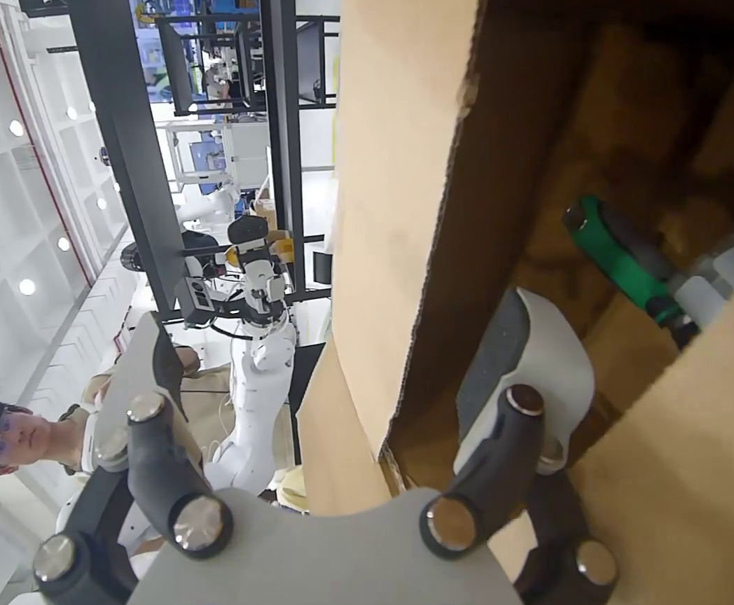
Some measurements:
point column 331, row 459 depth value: 27.7 cm
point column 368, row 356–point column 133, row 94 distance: 80.2 cm
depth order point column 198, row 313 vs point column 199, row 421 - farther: point column 199, row 421
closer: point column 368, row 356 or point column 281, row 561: point column 281, row 561
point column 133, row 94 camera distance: 63.0 cm
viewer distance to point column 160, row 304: 74.6 cm
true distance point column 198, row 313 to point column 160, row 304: 39.6 cm
